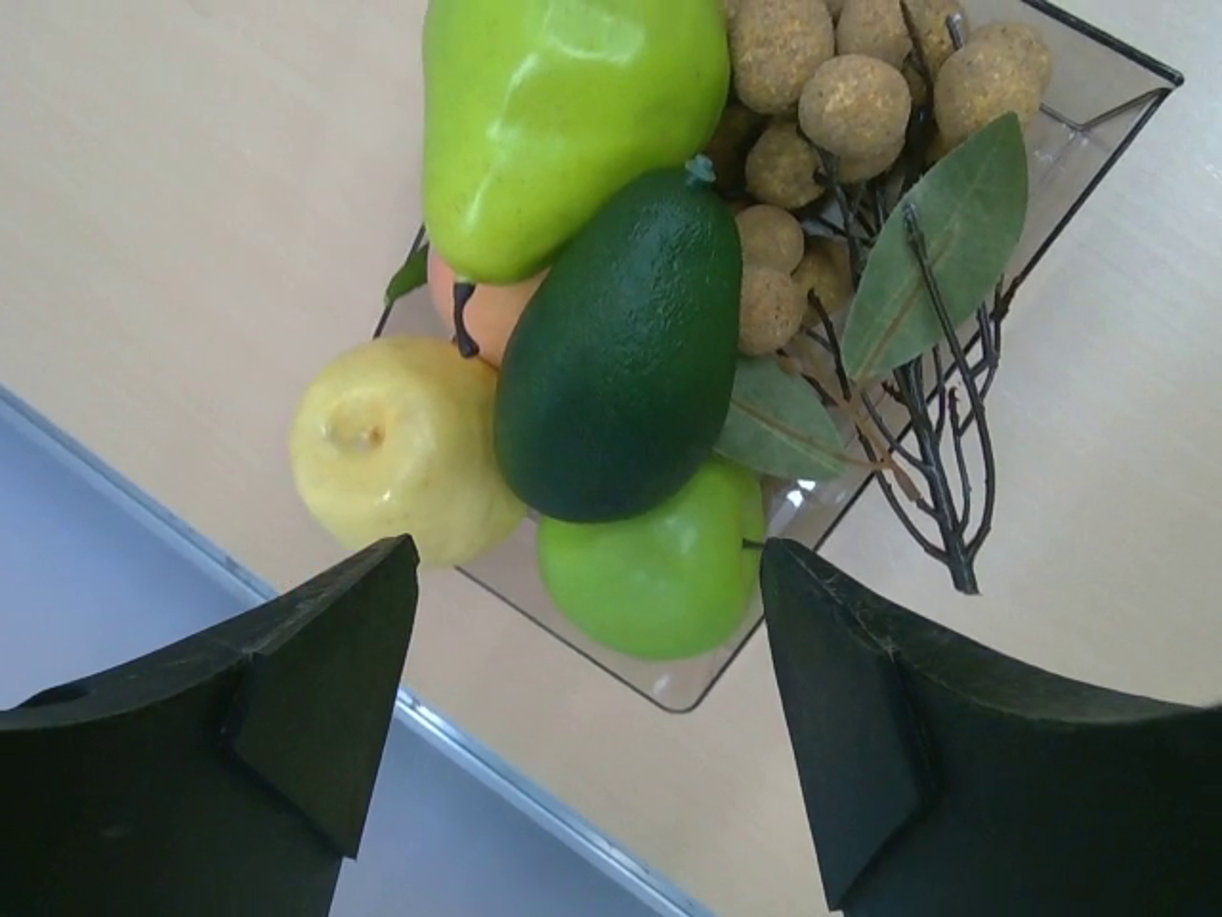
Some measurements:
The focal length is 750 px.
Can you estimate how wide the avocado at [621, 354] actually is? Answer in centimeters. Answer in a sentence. Edge to edge, the avocado at [621, 354] spans 5.3cm.
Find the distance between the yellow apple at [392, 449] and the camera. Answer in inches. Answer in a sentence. The z-distance from the camera to the yellow apple at [392, 449] is 8.1in.
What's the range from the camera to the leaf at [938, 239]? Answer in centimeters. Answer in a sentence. In this image, the depth of the leaf at [938, 239] is roughly 17.5cm.
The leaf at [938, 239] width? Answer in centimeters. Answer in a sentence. The true width of the leaf at [938, 239] is 3.0cm.
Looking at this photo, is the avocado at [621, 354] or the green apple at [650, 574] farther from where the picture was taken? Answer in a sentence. Of the two, the avocado at [621, 354] and the green apple at [650, 574], the farther is the green apple.
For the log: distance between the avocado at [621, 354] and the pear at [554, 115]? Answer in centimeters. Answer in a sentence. In the real scene, the avocado at [621, 354] and the pear at [554, 115] are separated by 5.5cm, point to point.
